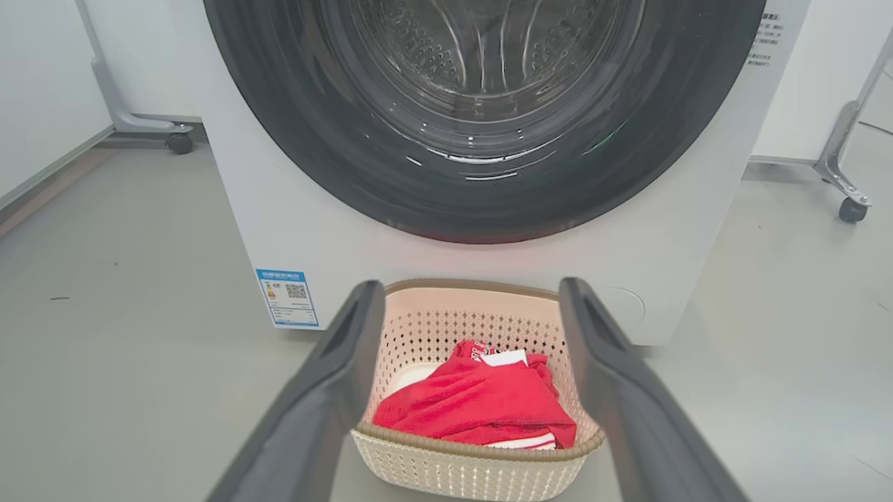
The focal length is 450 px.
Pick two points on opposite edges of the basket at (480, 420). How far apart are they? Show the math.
Real span ~ 23.6 cm
Edges: (468, 499), (501, 285)
Span in pixels = sqrt((501 - 468)**2 + (499 - 285)**2) = 217 px
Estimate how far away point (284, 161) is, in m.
0.492
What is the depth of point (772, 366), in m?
0.676
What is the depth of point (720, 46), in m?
0.379
